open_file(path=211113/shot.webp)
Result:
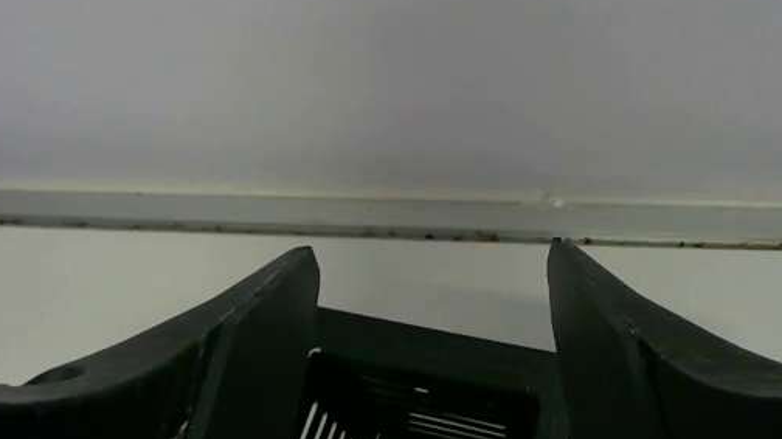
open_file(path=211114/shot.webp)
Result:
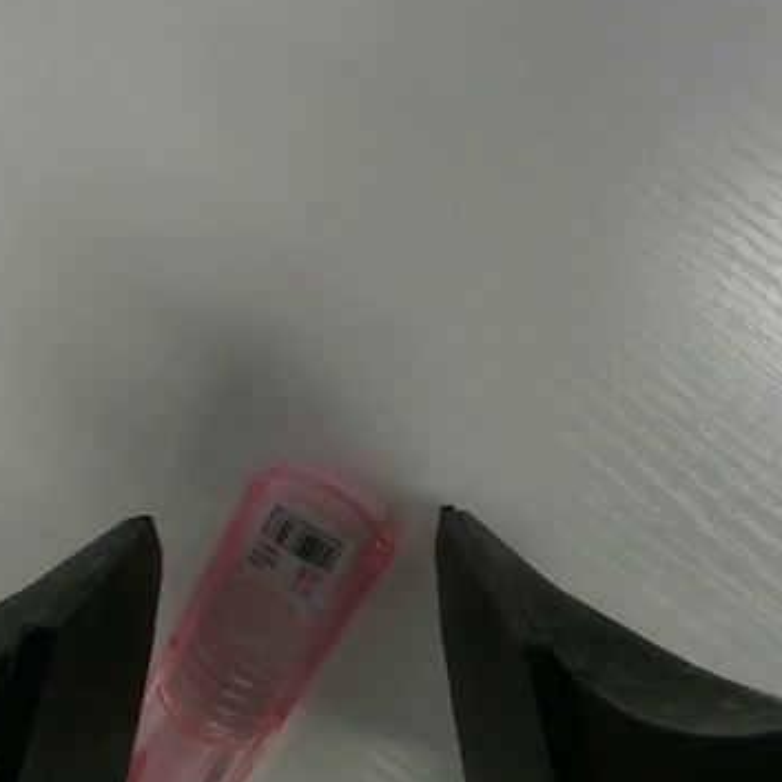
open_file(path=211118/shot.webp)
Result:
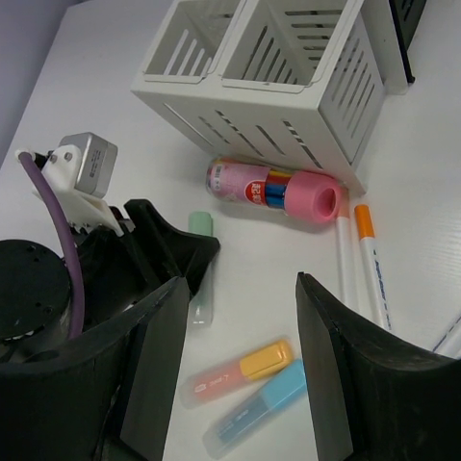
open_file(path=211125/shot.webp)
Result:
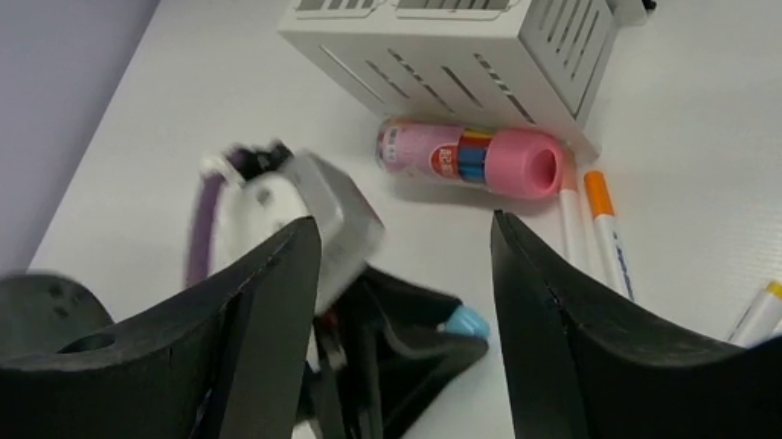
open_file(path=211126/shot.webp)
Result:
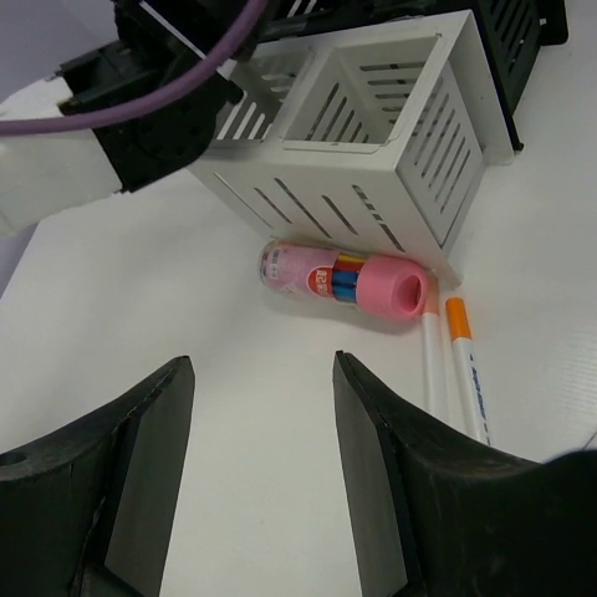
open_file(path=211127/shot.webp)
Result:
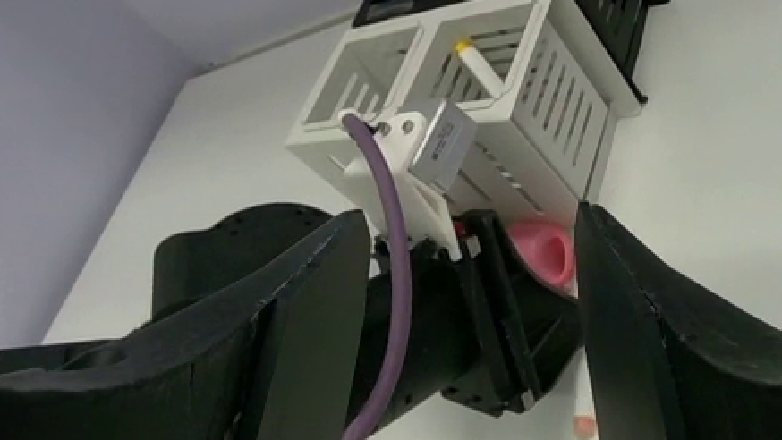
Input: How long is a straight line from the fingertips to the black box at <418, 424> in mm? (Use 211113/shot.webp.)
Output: 119mm
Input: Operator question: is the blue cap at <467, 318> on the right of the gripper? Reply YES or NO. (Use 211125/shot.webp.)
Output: YES
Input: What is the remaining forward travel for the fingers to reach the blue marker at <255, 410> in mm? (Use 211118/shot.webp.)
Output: 8mm
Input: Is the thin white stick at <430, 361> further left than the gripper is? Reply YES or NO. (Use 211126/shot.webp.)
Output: NO
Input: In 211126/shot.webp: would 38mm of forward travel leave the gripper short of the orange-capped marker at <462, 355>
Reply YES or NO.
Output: YES
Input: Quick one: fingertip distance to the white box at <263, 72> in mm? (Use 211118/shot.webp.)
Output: 216mm
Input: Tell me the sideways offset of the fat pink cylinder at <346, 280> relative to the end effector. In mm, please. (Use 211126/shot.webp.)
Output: right by 53mm
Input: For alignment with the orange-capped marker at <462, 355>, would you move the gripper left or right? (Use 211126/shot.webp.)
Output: right
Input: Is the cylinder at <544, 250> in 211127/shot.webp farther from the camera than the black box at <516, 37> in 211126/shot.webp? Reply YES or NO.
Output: YES
